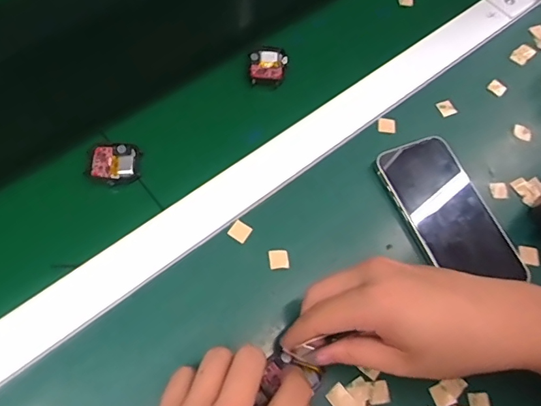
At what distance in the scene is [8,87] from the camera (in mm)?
922

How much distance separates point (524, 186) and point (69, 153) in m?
0.911

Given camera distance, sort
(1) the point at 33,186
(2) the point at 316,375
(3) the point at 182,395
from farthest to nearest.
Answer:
(1) the point at 33,186 → (2) the point at 316,375 → (3) the point at 182,395

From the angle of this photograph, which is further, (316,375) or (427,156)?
(427,156)

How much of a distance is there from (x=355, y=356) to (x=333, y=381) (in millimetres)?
47

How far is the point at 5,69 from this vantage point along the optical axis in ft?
2.976

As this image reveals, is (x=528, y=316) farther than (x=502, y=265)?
No

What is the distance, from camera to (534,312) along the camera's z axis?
0.291m

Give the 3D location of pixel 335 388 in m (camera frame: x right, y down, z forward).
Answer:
(0.046, 0.135, 0.339)

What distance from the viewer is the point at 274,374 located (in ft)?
1.079

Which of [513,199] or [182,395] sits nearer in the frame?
[182,395]

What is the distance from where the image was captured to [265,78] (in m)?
0.441

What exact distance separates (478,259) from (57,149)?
0.921m

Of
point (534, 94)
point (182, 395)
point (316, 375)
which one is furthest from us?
point (534, 94)

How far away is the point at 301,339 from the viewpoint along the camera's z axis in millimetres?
314

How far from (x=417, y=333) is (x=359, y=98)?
0.507m

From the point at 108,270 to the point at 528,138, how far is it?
758 millimetres

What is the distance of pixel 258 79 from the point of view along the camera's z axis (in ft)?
1.443

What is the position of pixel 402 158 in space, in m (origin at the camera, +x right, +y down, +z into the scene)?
(0.117, -0.040, 0.420)

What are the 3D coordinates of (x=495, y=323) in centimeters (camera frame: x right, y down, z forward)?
(13.1, 7.1, 28.2)

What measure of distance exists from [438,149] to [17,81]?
0.879 meters

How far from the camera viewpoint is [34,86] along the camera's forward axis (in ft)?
3.137

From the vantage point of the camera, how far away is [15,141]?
954mm
